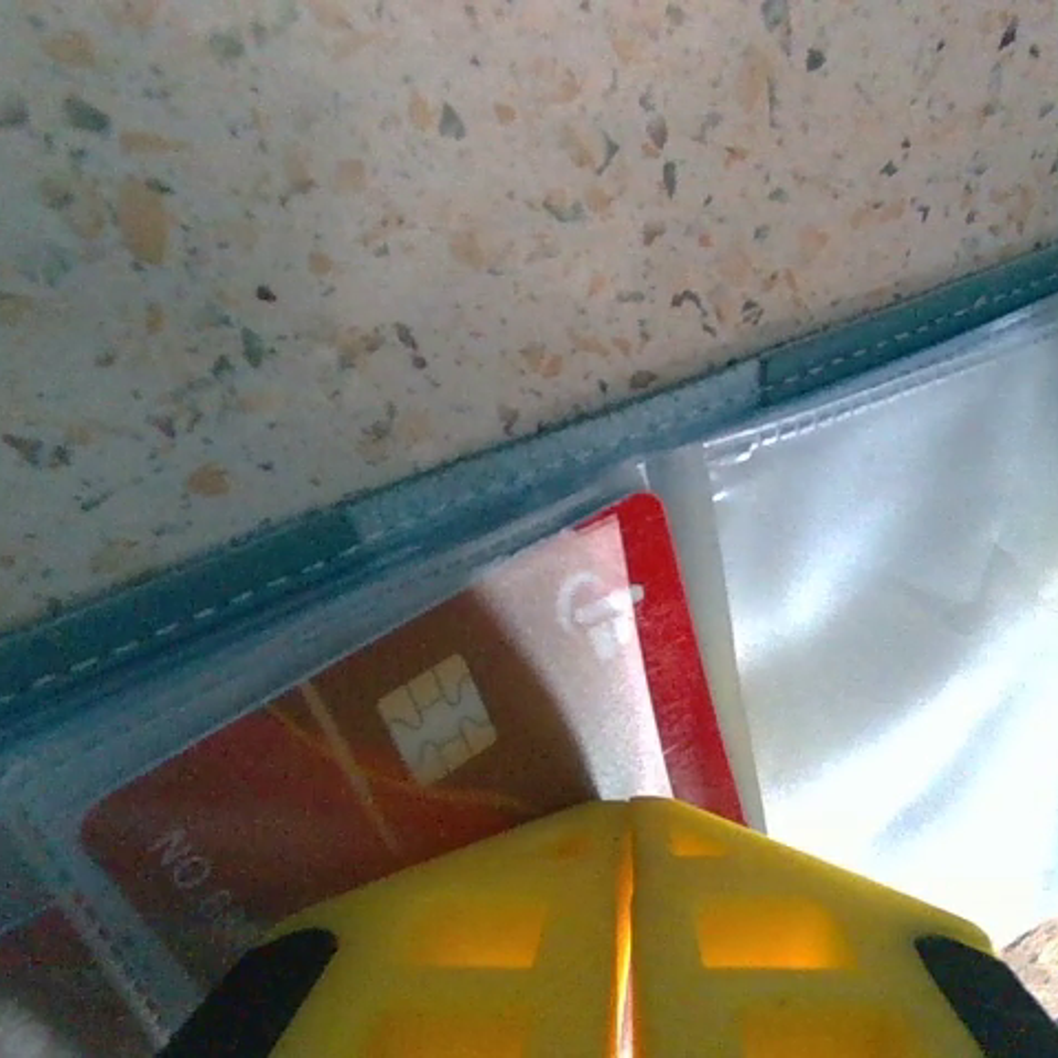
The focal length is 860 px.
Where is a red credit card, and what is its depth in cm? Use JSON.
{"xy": [549, 688], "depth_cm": 8.4}
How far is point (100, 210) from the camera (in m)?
0.060
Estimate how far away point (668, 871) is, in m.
0.072
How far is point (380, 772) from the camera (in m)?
0.078
